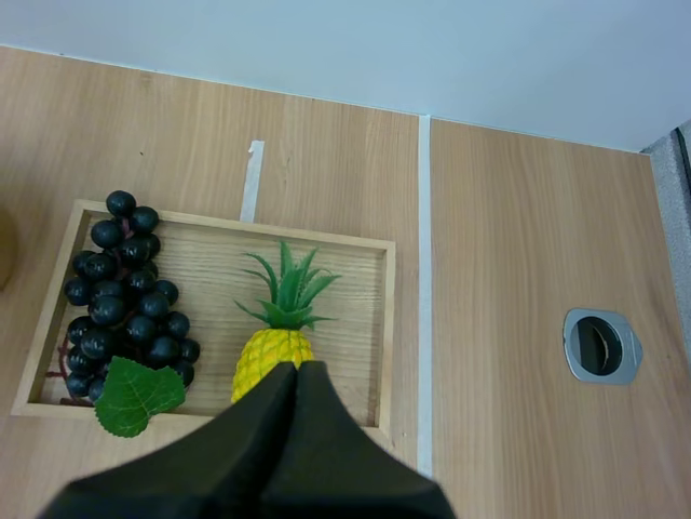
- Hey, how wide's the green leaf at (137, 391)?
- 1.9 inches
